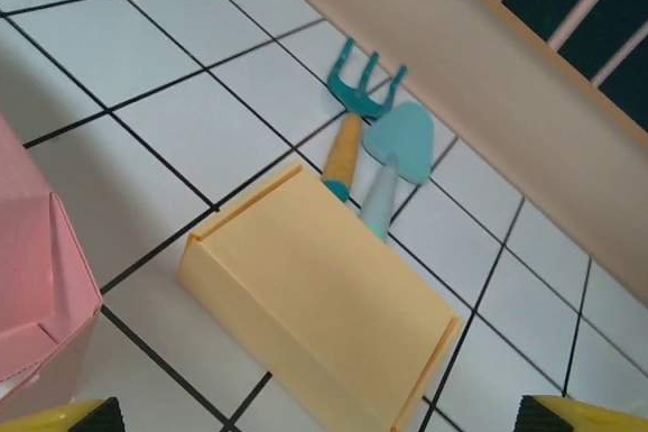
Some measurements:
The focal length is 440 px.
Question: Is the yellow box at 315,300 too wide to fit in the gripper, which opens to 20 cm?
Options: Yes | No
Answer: No

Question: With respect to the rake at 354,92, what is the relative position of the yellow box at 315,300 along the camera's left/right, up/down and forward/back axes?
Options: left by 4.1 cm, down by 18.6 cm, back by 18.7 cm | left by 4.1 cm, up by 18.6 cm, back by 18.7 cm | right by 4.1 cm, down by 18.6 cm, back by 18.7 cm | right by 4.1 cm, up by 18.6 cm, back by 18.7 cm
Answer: left by 4.1 cm, down by 18.6 cm, back by 18.7 cm

